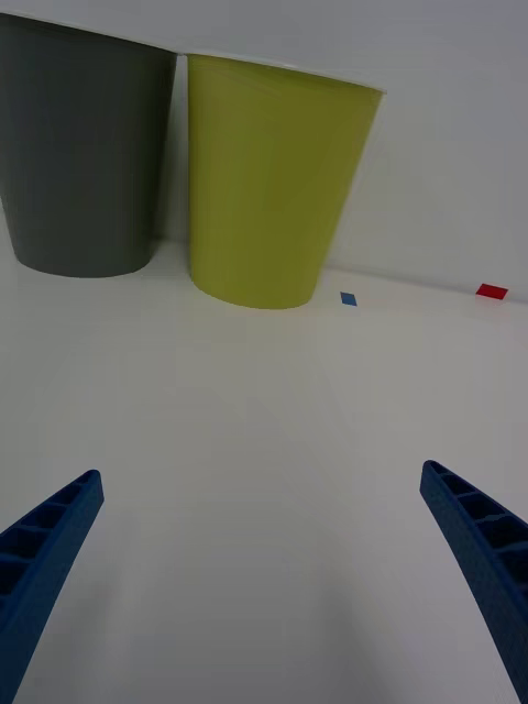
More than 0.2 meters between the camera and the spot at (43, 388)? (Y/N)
Y
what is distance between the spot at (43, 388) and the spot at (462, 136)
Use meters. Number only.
0.569
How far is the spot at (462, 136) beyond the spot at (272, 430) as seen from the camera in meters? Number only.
0.231
